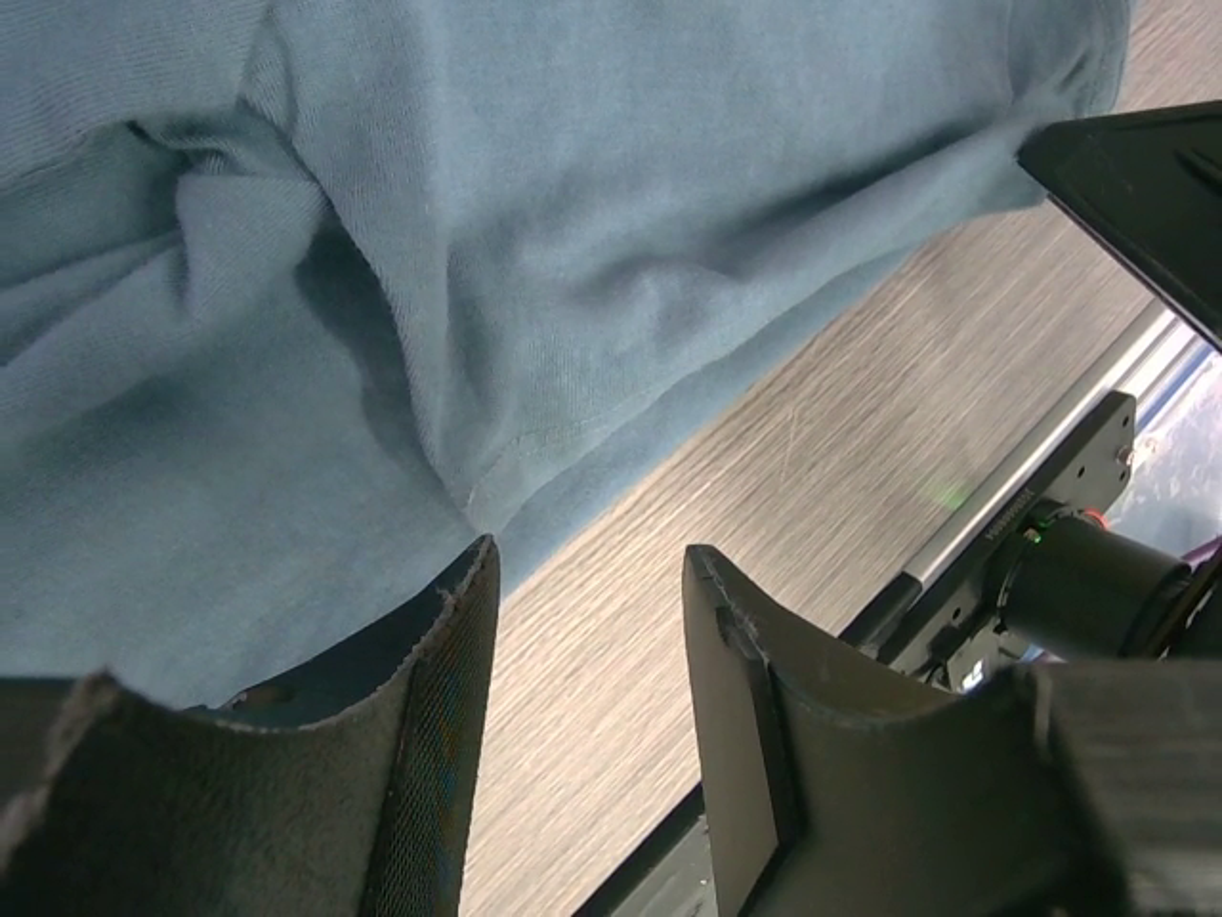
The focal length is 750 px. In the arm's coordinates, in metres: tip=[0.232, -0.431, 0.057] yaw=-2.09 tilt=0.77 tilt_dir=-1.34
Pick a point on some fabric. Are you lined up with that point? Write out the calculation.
Fabric: pixel (413, 199)
Going straight down, the gripper lands at: (527, 506)
Gap right in the image ≈ -0.027 m
Gap up in the image ≈ 0.067 m
Image right, in the arm's axes = (cos(yaw), sin(yaw)) = (cos(-2.09), sin(-2.09)) = (-0.496, -0.868)
Image up, in the arm's axes = (-sin(yaw), cos(yaw)) = (0.868, -0.496)
Move = gap right × image right + gap up × image up = -0.027 × (-0.496, -0.868) + 0.067 × (0.868, -0.496) = (0.072, -0.010) m
Goal = tip + move = (0.232, -0.431) + (0.072, -0.010) = (0.304, -0.441) m
Distance to move = √(0.072² + (-0.010)²) = 0.073 m
Lined up (within 0.02 m)? 0.073 ≥ 0.02, so no
